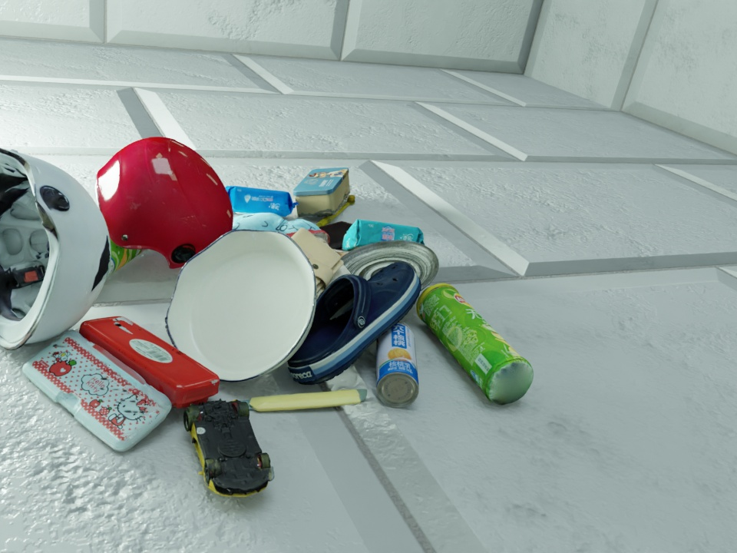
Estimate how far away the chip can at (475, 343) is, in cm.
99.0
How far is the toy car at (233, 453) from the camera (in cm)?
74.7
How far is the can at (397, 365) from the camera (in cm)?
93.2
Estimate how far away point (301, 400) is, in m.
0.853
